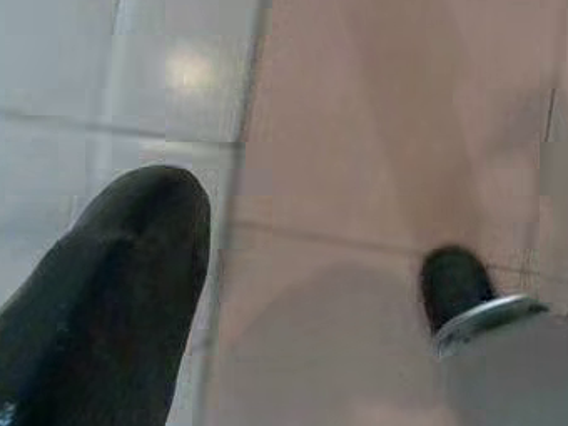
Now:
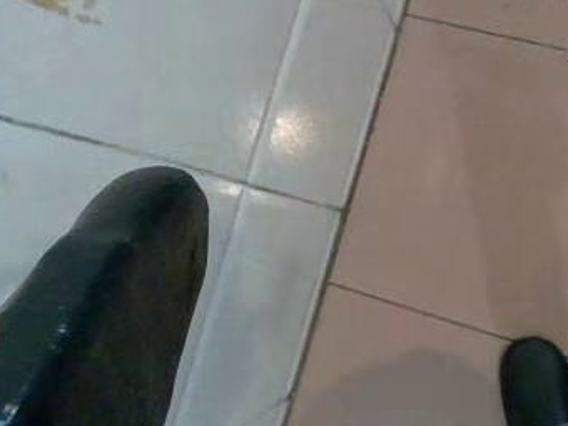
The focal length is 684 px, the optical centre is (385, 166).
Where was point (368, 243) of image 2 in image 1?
[266, 175]
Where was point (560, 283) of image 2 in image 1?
[465, 191]
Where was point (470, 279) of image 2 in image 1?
[375, 199]
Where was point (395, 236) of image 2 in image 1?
[293, 165]
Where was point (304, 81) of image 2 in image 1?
[161, 8]
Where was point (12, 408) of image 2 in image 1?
on the gripper
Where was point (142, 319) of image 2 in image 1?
on the gripper
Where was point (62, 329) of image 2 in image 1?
on the gripper
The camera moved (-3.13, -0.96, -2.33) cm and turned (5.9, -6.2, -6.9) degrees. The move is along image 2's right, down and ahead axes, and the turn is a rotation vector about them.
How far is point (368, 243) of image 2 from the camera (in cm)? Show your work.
Match in image 1: (266, 175)
Lens distortion: small
Without the rotation = (266, 175) rotated by (-5.9, 6.2, 6.9) degrees = (336, 235)
Parallax in x = 336 - 368 = -32 px
Pixels from centre = 336 - 385 = -49 px
Depth = (focal length * move right - pixels from centre * move ahead) / parallax = (684 * (-3.13) - (-49) * (-2.33)) / (-32) = (-2140.92 - 114.17) / (-32) = -2255.09 / (-32) = 70.5 cm
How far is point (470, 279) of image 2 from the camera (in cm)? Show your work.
Match in image 1: (375, 199)
Lens distortion: small
Without the rotation = (375, 199) rotated by (-5.9, 6.2, 6.9) degrees = (441, 273)
Parallax in x = 441 - 470 = -29 px
Pixels from centre = 441 - 385 = 56 px
Depth = (focal length * move right - pixels from centre * move ahead) / parallax = (684 * (-3.13) - 56 * (-2.33)) / (-29) = (-2140.92 - (-130.48)) / (-29) = -2010.44 / (-29) = 69.3 cm
